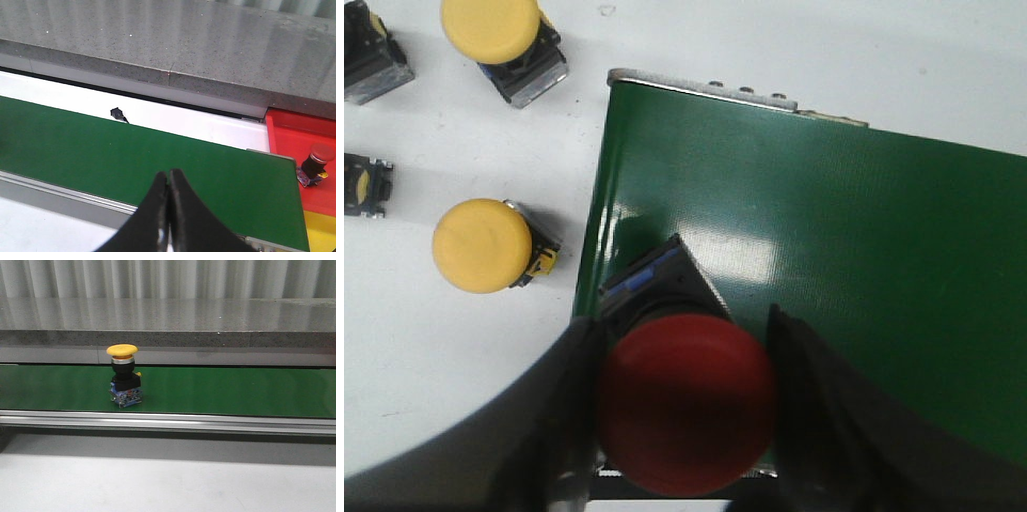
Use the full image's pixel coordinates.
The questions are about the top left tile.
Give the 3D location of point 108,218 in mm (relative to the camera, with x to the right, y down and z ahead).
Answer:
(-81, 138, 364)

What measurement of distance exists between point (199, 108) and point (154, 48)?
183mm

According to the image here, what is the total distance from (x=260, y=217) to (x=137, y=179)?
0.554 feet

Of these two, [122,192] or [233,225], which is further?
[122,192]

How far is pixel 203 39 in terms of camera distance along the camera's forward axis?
2.295ft

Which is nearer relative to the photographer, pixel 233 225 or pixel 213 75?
pixel 233 225

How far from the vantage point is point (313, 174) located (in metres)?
0.442

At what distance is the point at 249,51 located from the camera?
0.666 m

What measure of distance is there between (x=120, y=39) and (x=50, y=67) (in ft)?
0.605

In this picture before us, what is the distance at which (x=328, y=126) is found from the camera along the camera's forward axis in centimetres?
55.2

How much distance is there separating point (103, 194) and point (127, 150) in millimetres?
82

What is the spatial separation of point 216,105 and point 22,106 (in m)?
0.396

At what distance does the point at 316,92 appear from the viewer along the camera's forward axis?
535 mm

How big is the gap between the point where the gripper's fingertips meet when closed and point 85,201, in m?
0.266

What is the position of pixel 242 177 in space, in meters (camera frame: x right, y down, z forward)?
(0.112, 0.085, 0.381)

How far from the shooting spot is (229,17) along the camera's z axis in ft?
2.822

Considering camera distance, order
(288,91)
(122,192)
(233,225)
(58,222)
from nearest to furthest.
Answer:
(233,225)
(122,192)
(58,222)
(288,91)

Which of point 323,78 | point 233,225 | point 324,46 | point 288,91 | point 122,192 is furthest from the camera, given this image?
point 324,46

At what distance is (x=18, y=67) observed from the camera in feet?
2.203

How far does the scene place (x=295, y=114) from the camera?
55.4cm

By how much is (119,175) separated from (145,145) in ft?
0.225

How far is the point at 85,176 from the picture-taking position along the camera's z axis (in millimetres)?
360

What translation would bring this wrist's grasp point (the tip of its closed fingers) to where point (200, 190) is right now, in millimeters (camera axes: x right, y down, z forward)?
(44, 66, 241)

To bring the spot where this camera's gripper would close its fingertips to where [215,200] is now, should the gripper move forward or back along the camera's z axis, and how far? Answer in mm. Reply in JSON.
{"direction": "forward", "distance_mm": 230}

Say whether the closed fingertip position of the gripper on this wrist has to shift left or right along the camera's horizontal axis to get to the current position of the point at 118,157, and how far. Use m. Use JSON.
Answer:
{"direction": "left", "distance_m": 0.076}

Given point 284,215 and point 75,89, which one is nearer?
point 284,215

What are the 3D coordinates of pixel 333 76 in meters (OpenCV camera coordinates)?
(0.381, -0.098, 0.595)
